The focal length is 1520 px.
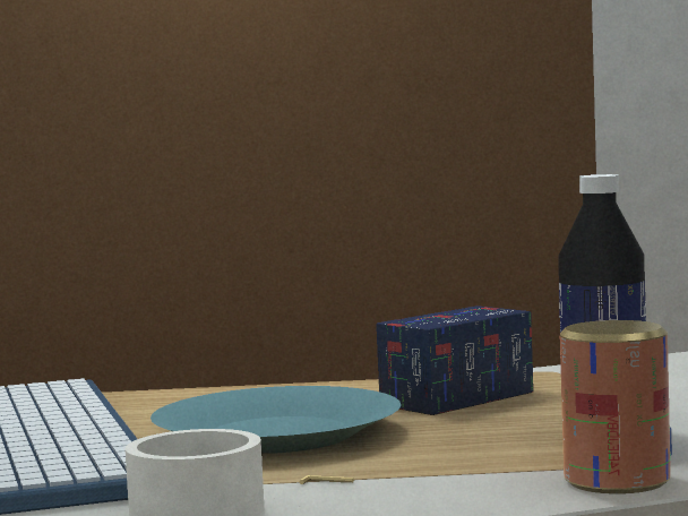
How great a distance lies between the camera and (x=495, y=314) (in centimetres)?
138.6

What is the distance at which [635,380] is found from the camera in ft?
3.362

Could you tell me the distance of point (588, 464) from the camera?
1.039 m

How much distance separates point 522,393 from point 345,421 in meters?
0.192

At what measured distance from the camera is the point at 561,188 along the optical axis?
1820 mm

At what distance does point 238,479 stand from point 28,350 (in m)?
0.693

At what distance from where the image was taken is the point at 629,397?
1.025 metres

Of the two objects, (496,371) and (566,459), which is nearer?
(566,459)

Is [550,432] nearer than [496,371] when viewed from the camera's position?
Yes

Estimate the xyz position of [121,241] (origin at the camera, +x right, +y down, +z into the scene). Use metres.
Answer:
(-0.242, -0.018, 1.662)

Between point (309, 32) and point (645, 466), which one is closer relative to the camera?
point (645, 466)

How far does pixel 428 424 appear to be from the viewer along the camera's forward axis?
128.2 cm

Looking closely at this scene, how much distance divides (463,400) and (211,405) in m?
0.222

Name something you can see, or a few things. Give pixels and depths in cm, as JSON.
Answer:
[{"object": "plate", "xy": [282, 414], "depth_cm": 132.7}, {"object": "keyboard", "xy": [44, 446], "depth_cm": 118.8}, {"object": "box", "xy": [455, 358], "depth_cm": 133.3}]

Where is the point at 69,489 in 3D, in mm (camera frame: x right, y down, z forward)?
(-192, 162, 1065)

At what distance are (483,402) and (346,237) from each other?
0.429 m

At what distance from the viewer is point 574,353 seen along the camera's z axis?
1038 millimetres

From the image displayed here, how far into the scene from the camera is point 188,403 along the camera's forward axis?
1.318m
